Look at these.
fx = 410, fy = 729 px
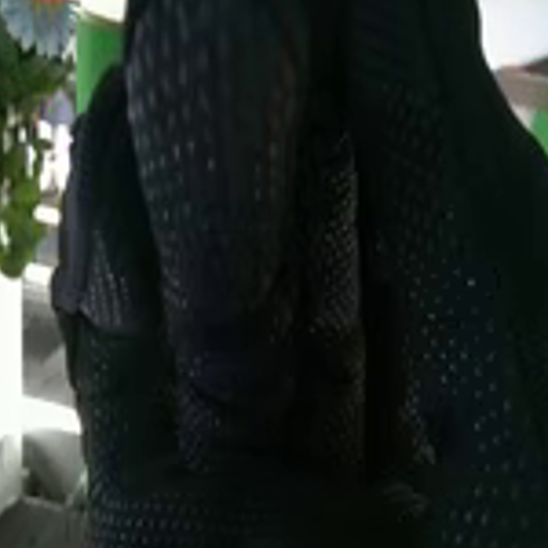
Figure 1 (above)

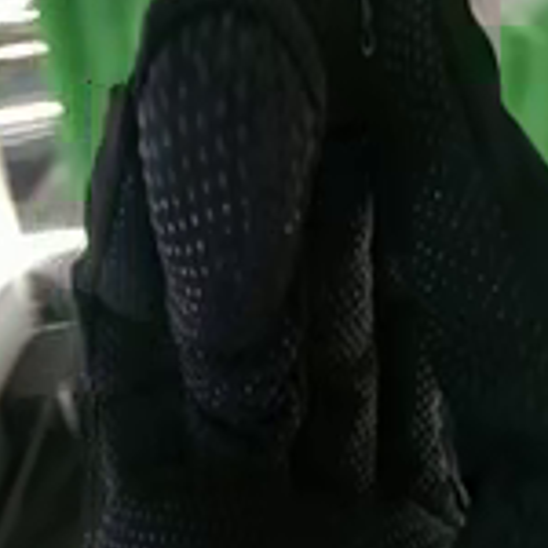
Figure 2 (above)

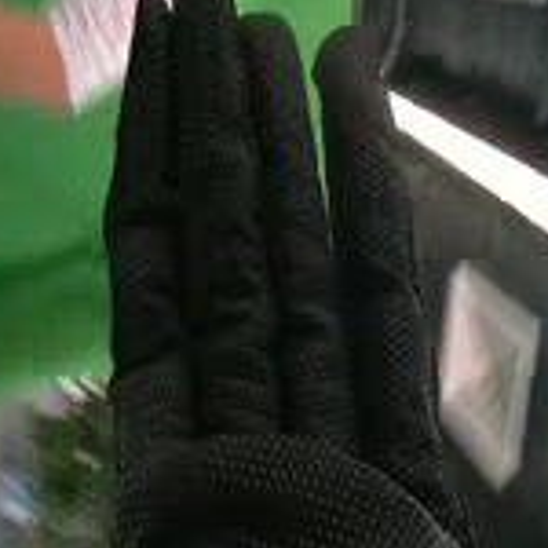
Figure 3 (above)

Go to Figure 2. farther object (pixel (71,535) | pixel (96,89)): pixel (71,535)
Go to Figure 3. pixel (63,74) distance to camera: 0.65 meters
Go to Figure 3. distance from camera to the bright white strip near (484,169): 1.98 meters
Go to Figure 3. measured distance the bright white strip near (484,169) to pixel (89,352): 1.79 meters
